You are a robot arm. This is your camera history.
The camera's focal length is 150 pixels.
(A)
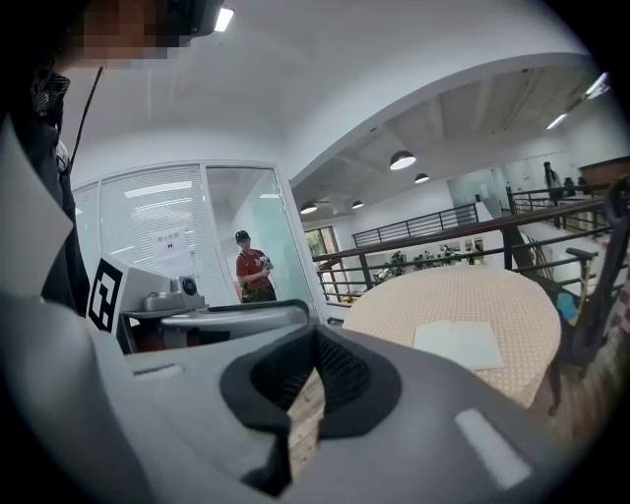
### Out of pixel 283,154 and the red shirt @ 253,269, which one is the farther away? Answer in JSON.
{"result": "pixel 283,154"}

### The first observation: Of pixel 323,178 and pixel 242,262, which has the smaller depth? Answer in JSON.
{"result": "pixel 242,262"}

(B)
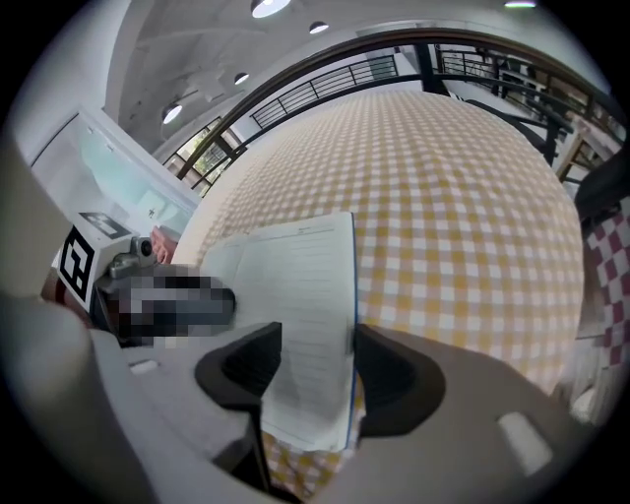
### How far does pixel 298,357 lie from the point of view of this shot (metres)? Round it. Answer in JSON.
{"result_m": 0.1}

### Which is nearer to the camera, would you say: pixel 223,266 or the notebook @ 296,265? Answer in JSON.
{"result": "notebook @ 296,265"}

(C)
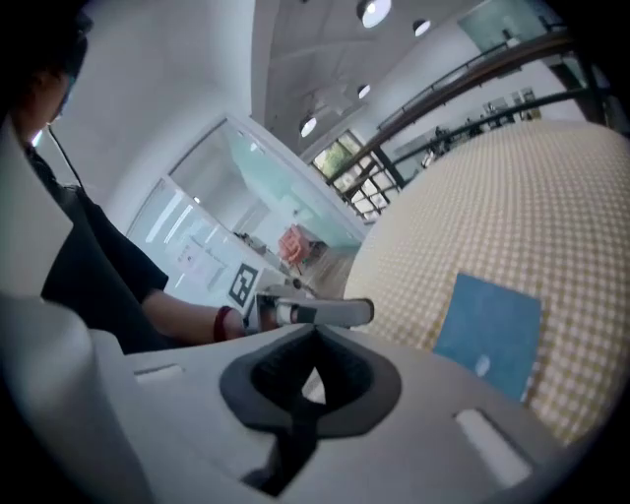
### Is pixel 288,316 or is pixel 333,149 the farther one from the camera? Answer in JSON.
{"result": "pixel 333,149"}

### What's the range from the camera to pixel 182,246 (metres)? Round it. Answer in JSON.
{"result_m": 1.2}

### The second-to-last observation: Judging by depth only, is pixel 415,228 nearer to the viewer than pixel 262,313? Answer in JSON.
{"result": true}

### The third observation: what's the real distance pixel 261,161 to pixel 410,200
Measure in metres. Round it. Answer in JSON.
{"result_m": 1.8}

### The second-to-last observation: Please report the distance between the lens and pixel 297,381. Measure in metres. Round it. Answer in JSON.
{"result_m": 0.1}

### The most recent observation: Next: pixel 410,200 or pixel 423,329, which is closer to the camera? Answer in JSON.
{"result": "pixel 423,329"}

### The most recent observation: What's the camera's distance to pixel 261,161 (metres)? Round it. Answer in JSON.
{"result_m": 1.6}

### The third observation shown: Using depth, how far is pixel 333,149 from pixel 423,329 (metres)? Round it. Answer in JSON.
{"result_m": 6.9}

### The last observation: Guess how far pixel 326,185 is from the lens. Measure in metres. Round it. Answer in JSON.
{"result_m": 1.7}

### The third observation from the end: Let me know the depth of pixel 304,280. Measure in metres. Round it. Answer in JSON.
{"result_m": 2.1}

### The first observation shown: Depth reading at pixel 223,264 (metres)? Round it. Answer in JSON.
{"result_m": 1.4}

